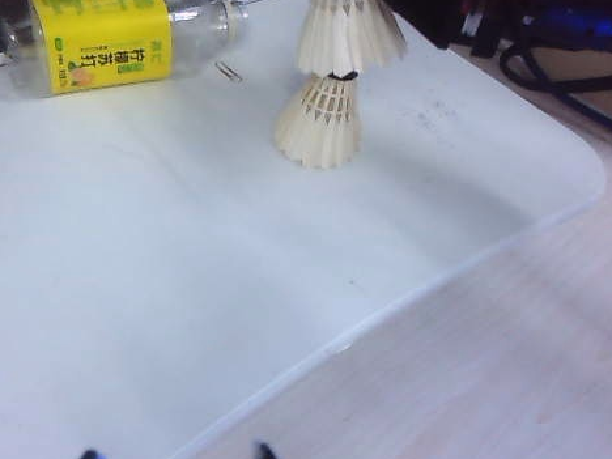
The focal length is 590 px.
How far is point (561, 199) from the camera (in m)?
0.415
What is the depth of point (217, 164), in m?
0.390
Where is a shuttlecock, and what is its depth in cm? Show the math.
Position in the image: (319, 126)
Opposite edges: (317, 76), (317, 166)
Apparent size = 166 - 76 = 90 px
True size: about 6.0 cm
Depth = focal length * true size / apparent size = 590 * 6.0 / 90 = 39.3 cm
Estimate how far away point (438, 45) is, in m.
0.304
